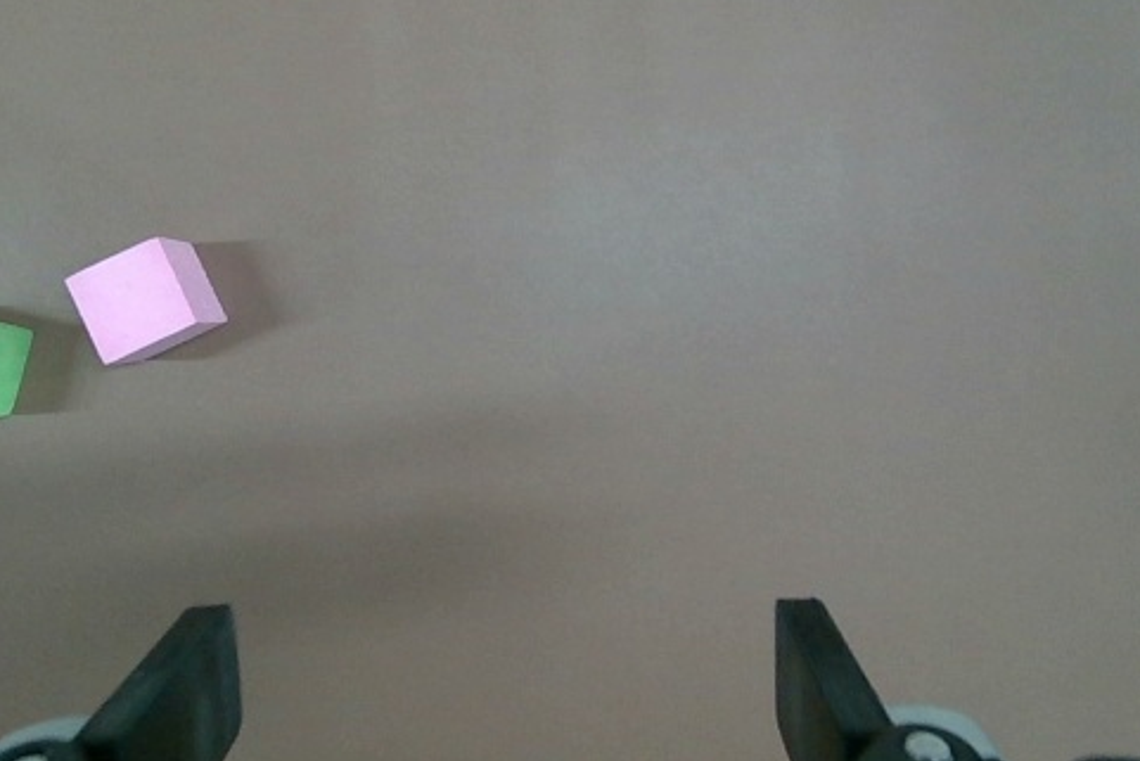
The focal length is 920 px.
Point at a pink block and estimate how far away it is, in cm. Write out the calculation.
Location: (145, 299)
Endpoints: (124, 252), (167, 347)
Span in the image = √((167 − 124)² + (347 − 252)²) = 104 px
Physical span ≈ 6.4 cm
Distance from the camera = focal length × physical span ÷ span in the image = 920 × 6.4 ÷ 104 = 56.6 cm
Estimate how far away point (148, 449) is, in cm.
61.6
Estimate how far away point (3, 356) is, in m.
0.587
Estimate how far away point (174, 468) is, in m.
0.616
